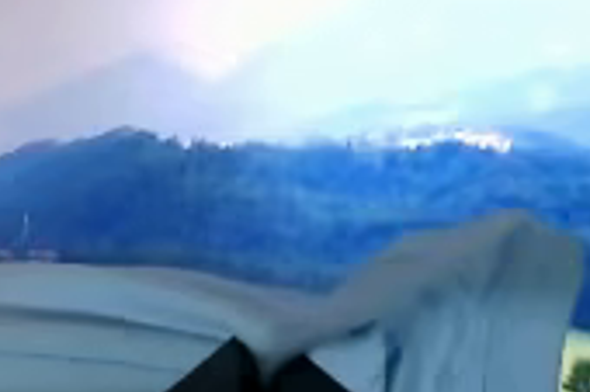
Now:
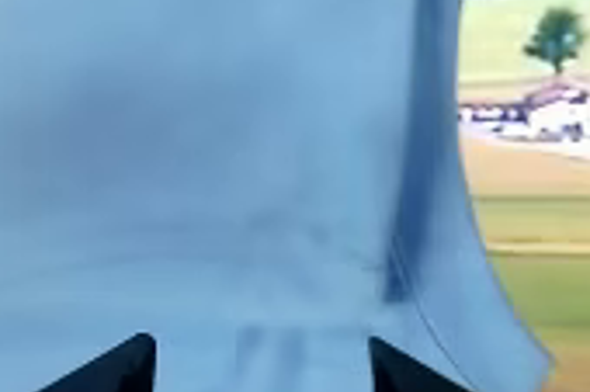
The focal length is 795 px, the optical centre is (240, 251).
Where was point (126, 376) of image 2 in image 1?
on the gripper
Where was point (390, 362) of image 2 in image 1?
on the gripper
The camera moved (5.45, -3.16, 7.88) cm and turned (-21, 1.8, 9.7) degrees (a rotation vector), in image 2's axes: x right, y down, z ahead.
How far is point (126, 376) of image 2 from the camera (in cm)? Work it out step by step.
Same point in image 1: it moves with the camera, so can't triangulate
Depth by eye ≈ 14.1 cm
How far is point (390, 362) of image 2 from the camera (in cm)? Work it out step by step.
Same point in image 1: it moves with the camera, so can't triangulate
Depth by eye ≈ 15.0 cm
